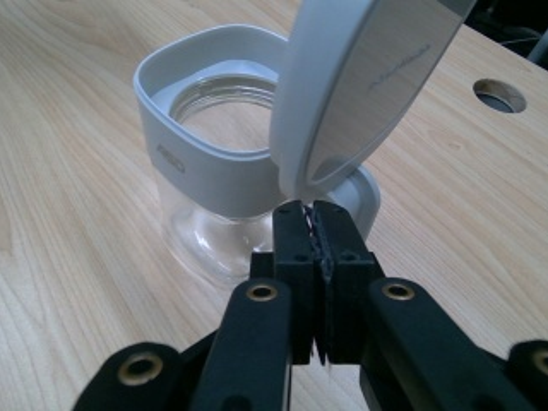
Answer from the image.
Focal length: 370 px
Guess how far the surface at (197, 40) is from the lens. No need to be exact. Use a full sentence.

Measured from the camera, the surface at (197, 40) is 0.16 metres away.

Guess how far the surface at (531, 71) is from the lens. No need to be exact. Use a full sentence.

Measured from the camera, the surface at (531, 71) is 0.37 metres away.

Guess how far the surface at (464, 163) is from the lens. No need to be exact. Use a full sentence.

Measured from the camera, the surface at (464, 163) is 0.29 metres away.

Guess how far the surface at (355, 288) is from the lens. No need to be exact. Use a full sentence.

Measured from the camera, the surface at (355, 288) is 0.08 metres away.

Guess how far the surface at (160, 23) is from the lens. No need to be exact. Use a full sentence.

Measured from the camera, the surface at (160, 23) is 0.36 metres away.

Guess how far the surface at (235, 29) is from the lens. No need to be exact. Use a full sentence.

Measured from the camera, the surface at (235, 29) is 0.17 metres away.

